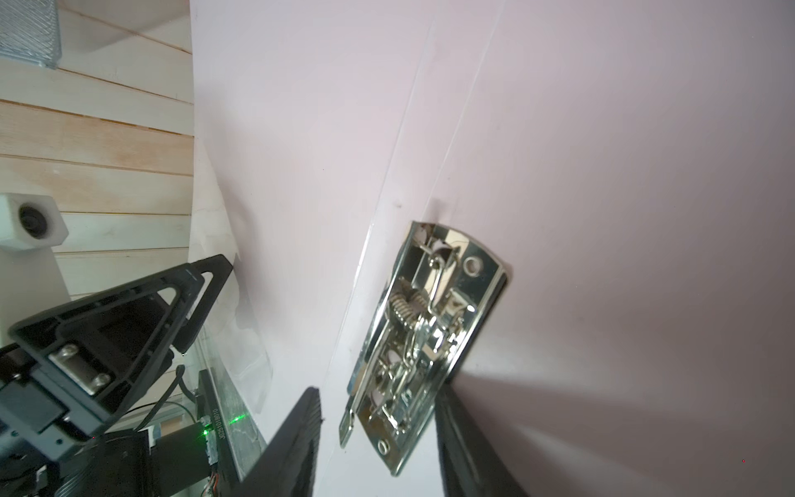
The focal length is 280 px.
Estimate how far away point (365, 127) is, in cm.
10.9
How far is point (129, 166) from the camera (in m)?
0.447
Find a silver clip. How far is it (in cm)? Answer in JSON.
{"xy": [448, 280], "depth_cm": 8.9}
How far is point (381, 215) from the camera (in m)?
0.108
